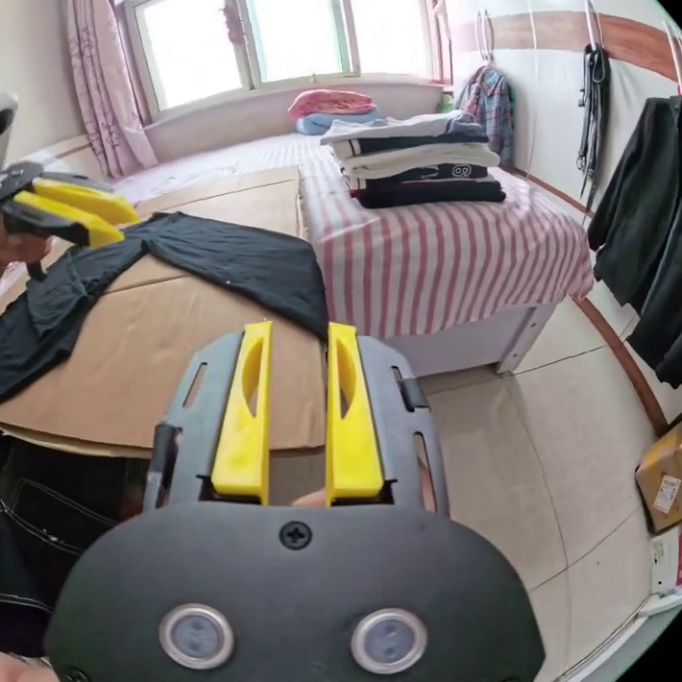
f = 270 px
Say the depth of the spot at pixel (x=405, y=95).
Estimated at 221.7cm.

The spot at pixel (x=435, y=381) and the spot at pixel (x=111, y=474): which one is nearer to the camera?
the spot at pixel (x=111, y=474)

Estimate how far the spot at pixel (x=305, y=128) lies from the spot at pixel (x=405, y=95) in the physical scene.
Around 137.2cm, point to point.

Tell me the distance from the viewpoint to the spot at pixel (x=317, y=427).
The depth is 24.1cm.

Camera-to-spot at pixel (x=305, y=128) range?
It's 193.5cm away.

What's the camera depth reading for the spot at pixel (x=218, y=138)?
Estimated at 222.9cm.

